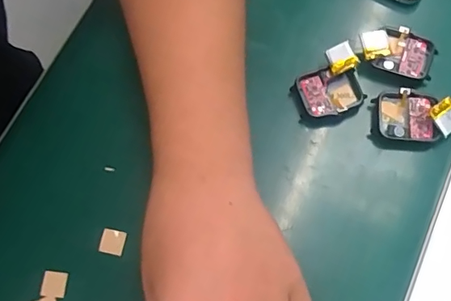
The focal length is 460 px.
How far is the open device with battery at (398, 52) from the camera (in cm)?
33.5
